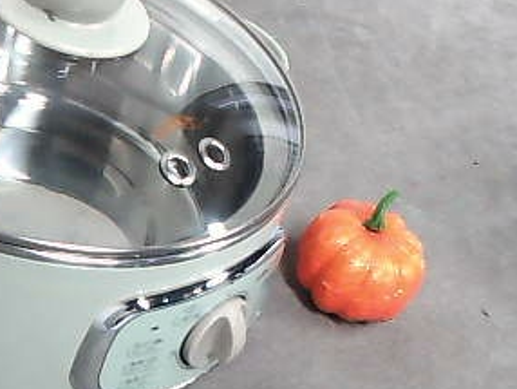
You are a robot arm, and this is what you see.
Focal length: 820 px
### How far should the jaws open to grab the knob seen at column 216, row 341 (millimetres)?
37

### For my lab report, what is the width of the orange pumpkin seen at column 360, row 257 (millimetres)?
82

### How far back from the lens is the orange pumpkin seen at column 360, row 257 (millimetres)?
504

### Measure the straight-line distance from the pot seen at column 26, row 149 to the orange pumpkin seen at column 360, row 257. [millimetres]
212

